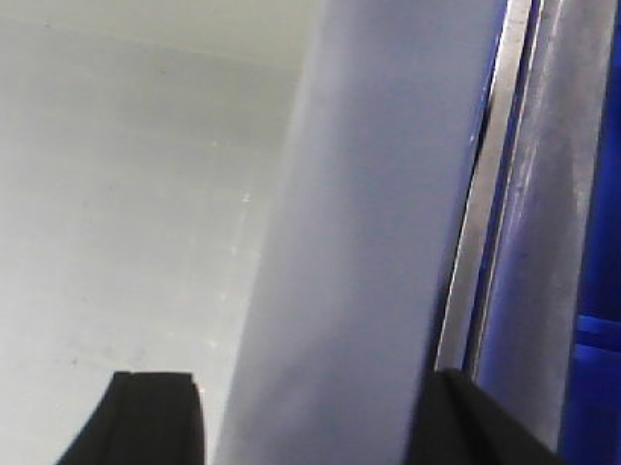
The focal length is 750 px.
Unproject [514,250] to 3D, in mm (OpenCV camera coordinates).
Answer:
(88, 8, 328)

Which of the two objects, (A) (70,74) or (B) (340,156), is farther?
(A) (70,74)

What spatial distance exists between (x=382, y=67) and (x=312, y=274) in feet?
0.08

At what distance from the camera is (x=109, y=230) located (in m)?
0.30

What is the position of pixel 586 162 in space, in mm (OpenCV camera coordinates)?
(127, -32, 349)

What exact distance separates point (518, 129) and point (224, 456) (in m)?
0.30

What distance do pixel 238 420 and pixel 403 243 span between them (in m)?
0.03

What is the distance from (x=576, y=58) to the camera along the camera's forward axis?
36.8cm

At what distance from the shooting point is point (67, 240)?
301mm

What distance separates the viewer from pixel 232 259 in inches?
11.42

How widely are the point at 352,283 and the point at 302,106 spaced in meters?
0.02

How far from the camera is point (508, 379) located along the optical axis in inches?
11.12

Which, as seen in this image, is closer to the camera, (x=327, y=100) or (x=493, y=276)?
(x=327, y=100)

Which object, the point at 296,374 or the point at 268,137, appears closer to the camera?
the point at 296,374

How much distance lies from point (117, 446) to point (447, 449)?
4.1 centimetres

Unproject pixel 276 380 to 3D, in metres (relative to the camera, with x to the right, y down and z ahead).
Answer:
(-0.004, 0.016, 0.083)

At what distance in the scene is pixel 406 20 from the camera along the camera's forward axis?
0.283ft

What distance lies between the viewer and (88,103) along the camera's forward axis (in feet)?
1.00

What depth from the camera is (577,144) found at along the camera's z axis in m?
0.35

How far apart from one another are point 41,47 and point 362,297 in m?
0.27

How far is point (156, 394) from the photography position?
0.10 metres
